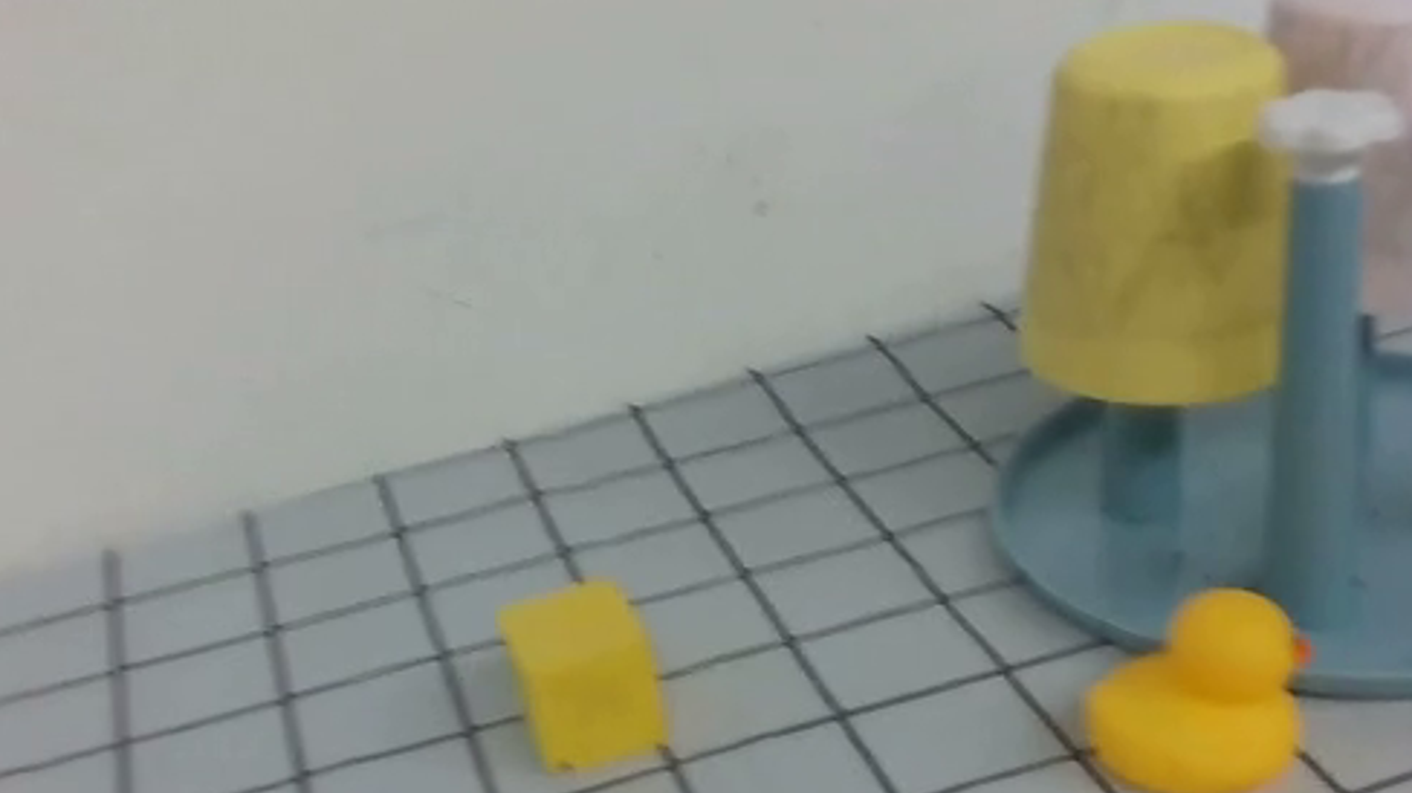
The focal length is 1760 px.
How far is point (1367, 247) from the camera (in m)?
0.490
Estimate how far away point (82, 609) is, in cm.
59.5
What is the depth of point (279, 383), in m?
0.624
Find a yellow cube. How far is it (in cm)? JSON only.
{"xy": [580, 643], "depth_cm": 46.8}
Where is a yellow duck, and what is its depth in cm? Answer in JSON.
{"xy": [1196, 722], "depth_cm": 41.9}
